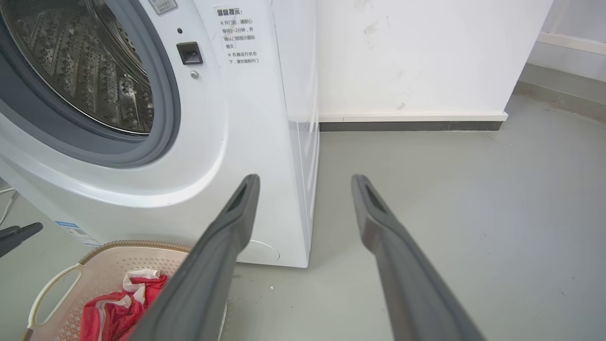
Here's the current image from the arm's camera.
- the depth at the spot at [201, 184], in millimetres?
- 365 mm
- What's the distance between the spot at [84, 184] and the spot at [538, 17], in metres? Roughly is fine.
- 1.21 m
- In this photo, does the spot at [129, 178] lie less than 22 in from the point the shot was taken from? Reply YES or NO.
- YES
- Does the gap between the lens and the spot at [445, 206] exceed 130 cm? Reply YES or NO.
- NO
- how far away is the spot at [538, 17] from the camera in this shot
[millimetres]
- 629 mm
